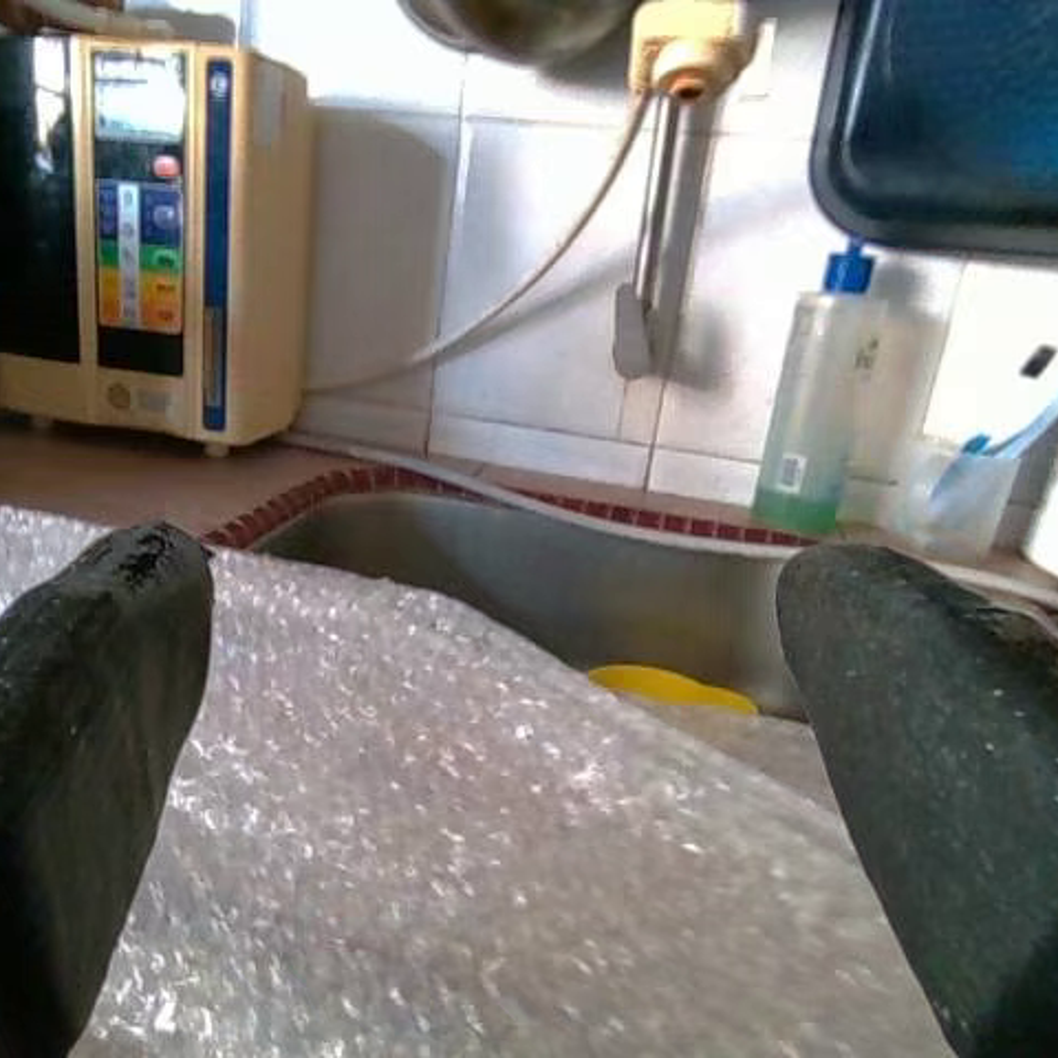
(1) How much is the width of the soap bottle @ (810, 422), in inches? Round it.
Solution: 2 in
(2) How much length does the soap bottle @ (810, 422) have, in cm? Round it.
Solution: 20 cm
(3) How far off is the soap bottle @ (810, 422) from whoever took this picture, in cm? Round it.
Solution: 62 cm
